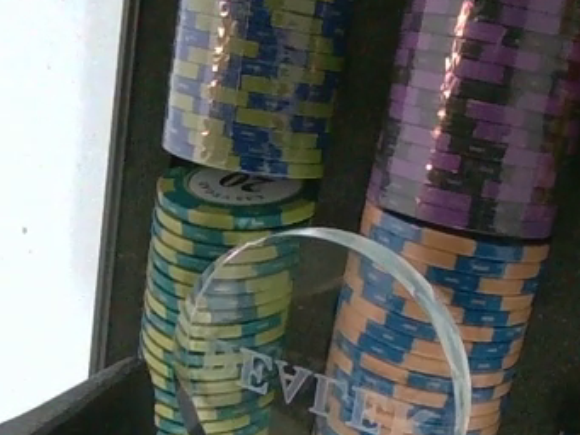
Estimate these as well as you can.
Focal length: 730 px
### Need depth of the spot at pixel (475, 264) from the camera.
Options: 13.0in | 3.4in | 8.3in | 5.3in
5.3in

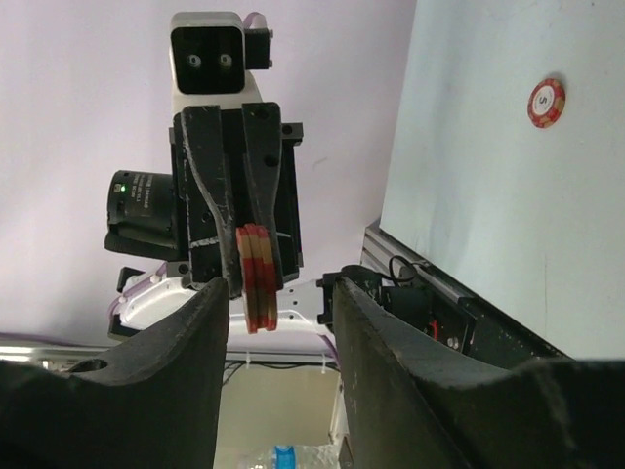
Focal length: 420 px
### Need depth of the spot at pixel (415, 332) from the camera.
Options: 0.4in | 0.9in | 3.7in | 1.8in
3.7in

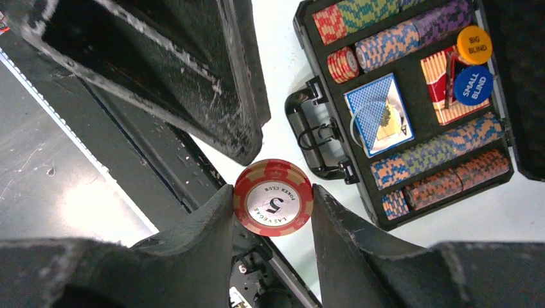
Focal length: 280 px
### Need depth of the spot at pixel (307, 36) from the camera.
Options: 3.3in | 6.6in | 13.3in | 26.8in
13.3in

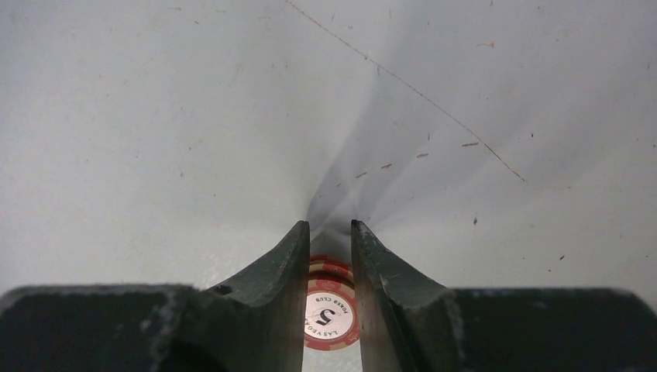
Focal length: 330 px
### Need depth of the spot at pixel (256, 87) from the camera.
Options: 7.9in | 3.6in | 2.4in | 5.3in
5.3in

